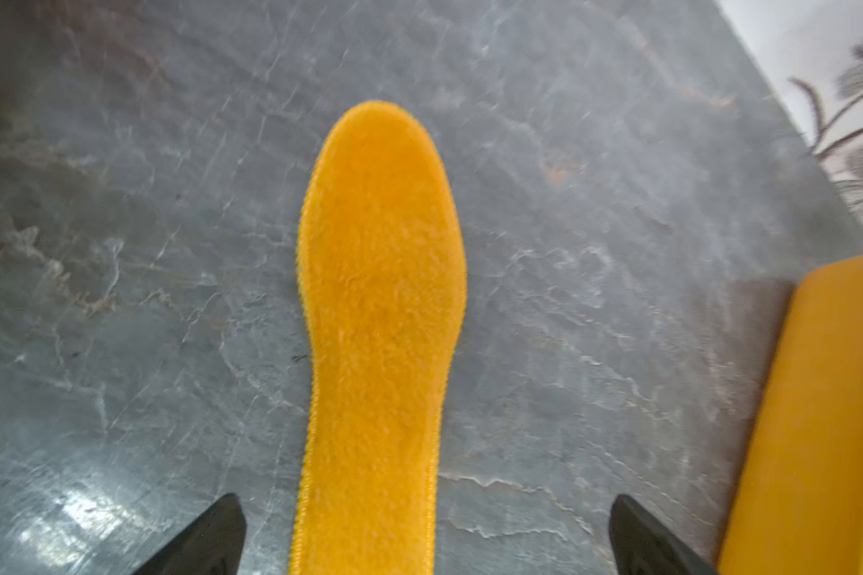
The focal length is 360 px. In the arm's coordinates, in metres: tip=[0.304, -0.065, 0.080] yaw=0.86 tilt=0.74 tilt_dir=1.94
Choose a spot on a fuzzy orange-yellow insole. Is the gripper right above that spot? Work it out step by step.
Fuzzy orange-yellow insole: pixel (380, 248)
Where the gripper would land: (375, 465)
Offset right in the picture ~ 0.000 m
Offset up in the picture ~ 0.087 m
Picture right, in the arm's axes = (cos(yaw), sin(yaw)) = (cos(0.86), sin(0.86)) = (0.652, 0.758)
Picture up, in the arm's axes = (-sin(yaw), cos(yaw)) = (-0.758, 0.652)
Move = offset right * picture right + offset up * picture up = 0.000 * (0.652, 0.758) + 0.087 * (-0.758, 0.652) = (-0.066, 0.057) m
New position = tip + move = (0.304, -0.065) + (-0.066, 0.057) = (0.238, -0.008) m
Distance to move = sqrt((-0.066)**2 + 0.057**2) = 0.087 m
Lined up (within 0.02 m)? 0.087 >= 0.02, so no
